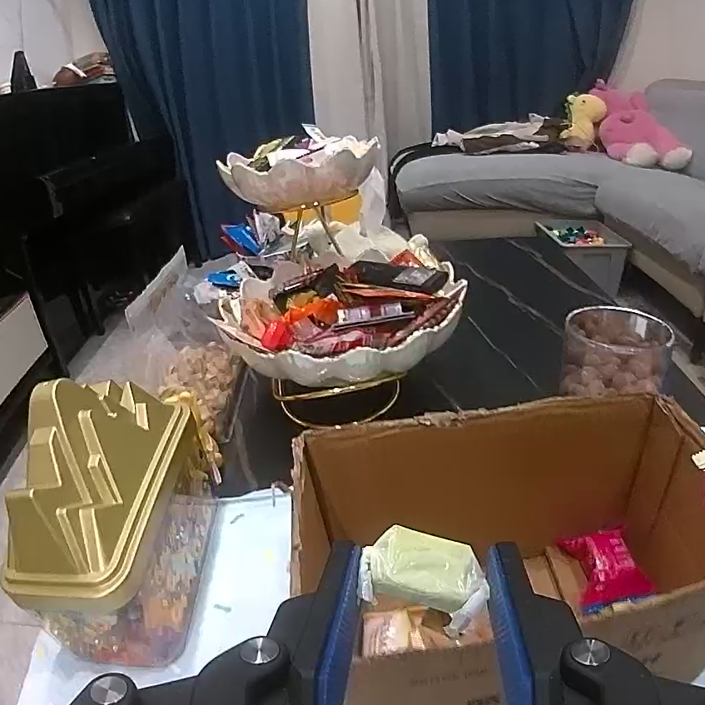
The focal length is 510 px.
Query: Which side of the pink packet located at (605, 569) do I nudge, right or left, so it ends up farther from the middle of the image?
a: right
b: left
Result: b
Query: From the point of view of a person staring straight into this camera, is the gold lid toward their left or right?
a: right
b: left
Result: a
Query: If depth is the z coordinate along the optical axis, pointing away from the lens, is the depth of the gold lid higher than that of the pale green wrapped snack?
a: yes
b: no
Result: a
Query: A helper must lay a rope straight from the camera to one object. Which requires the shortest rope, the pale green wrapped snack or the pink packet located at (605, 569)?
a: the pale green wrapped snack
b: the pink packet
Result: a
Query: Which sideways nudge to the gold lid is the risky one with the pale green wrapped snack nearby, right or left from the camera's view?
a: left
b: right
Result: b
